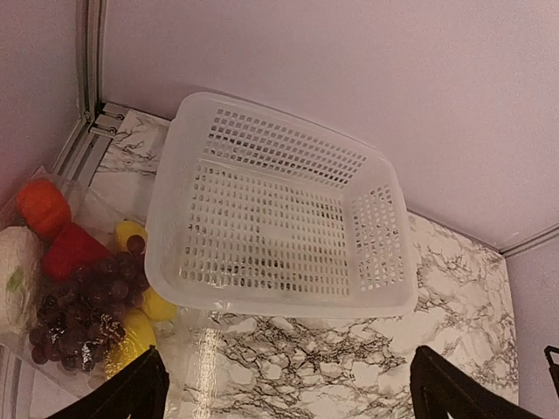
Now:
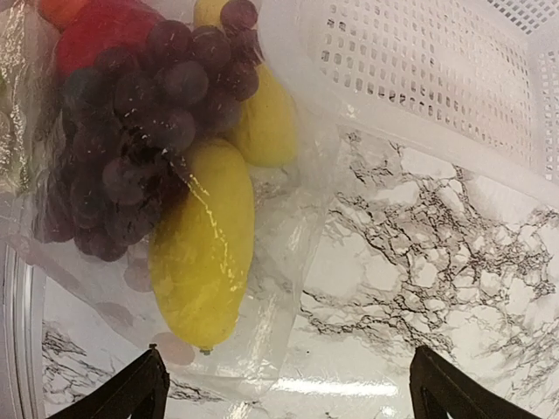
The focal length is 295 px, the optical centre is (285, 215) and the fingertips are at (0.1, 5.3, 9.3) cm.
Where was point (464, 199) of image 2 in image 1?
[292, 321]
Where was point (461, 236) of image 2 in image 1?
[295, 344]
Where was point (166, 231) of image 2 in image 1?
[115, 357]
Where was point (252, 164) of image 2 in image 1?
[153, 320]
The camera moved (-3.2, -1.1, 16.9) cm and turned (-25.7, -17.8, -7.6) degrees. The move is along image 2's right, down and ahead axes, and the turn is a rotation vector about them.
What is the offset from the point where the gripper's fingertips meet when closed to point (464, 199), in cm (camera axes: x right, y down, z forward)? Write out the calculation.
Match in image 1: (292, 321)
Lens distortion: too large to triangulate
Depth ≈ 22.9 cm
Right of the camera ≈ 15.9 cm
Down from the camera ≈ -1.4 cm
From the fingertips = (right, down, depth) - fingertips = (15.9, -1.4, 22.9) - (0.1, 5.3, 9.3) = (15.8, -6.7, 13.6) cm
Would the fingertips close on that exact spot? no
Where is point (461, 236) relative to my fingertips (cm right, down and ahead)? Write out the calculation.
Match in image 1: (295, 344)
Lens distortion: too large to triangulate
Depth ≈ 23.0 cm
Right of the camera ≈ 15.7 cm
Down from the camera ≈ 1.8 cm
From the fingertips = (right, down, depth) - fingertips = (15.7, 1.8, 23.0) - (0.1, 5.3, 9.3) = (15.6, -3.5, 13.7) cm
Would the fingertips close on that exact spot? no
